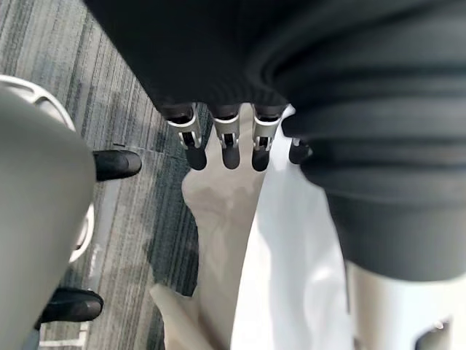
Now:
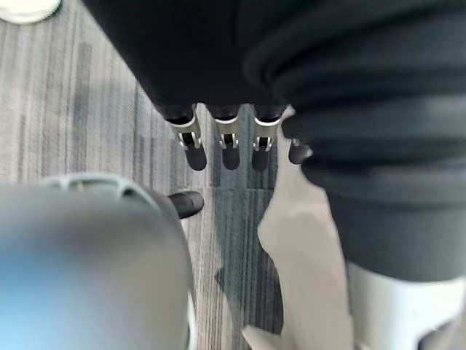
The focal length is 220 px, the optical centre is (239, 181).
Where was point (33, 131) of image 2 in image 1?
out of view
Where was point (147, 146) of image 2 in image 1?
[84, 94]
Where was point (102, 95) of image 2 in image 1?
[42, 30]
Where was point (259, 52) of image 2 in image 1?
on the gripper
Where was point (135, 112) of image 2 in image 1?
[77, 55]
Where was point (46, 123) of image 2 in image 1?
out of view
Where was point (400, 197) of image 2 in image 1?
on the gripper
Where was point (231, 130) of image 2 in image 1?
on the gripper
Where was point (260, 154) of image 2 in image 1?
on the gripper
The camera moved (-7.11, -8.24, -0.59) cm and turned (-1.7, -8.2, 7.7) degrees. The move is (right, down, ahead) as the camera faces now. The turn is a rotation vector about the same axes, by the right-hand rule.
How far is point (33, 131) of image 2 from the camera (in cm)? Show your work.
Same point in image 1: out of view, so can't triangulate
Depth ≈ 53.2 cm
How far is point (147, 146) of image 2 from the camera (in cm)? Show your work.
Same point in image 1: (84, 94)
Lens distortion: small
With the camera's turn undone = (84, 94) rotated by (1.7, 8.2, -7.7) degrees = (116, 112)
Shift in y = 112 - 146 = -34 px
Pixels from centre = 112 - 181 = -69 px
Depth = (focal length × move down - pixels from centre × move ahead) / shift = (220 × (-8.24) - (-69) × (-0.59)) / (-34) = (-1812.8 - 40.71) / (-34) = -1853.51 / (-34) = 54.5 cm
